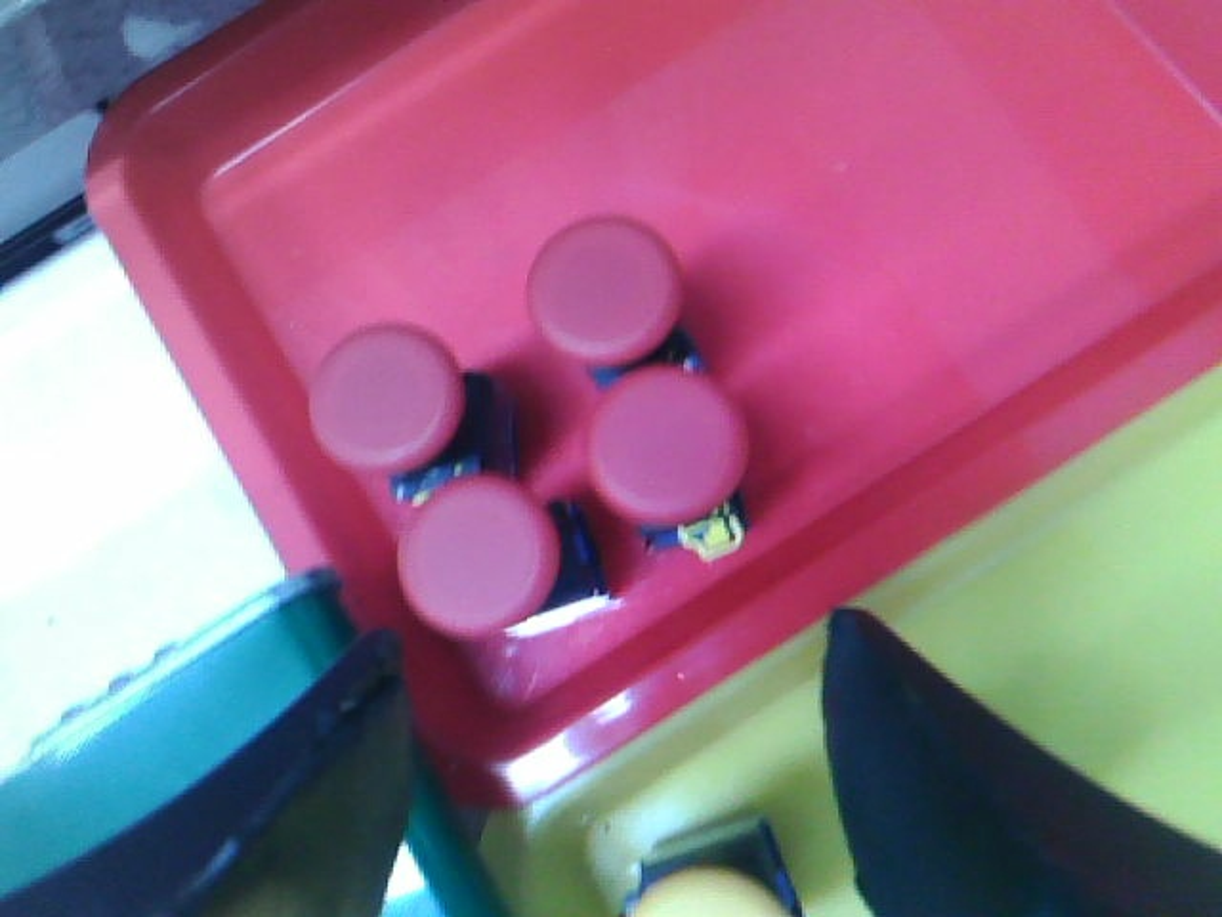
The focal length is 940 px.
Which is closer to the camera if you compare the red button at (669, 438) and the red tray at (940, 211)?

red button

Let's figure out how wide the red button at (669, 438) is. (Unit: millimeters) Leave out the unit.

36

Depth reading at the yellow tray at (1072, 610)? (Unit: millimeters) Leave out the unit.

268

